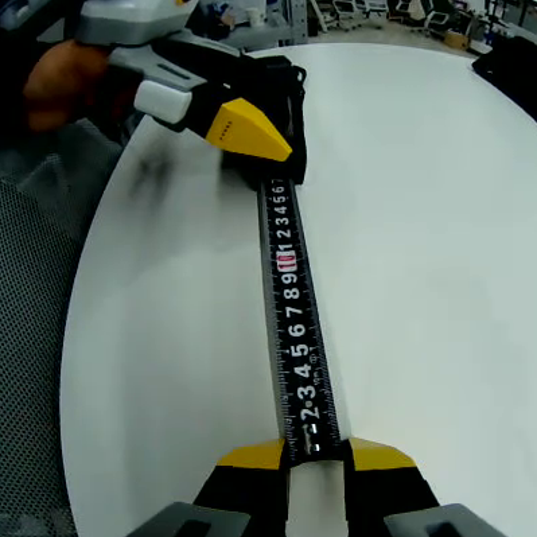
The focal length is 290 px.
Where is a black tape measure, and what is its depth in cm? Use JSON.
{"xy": [302, 376], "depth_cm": 12.4}
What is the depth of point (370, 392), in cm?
13.4
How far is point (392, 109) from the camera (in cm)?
24.0
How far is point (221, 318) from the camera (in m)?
0.154
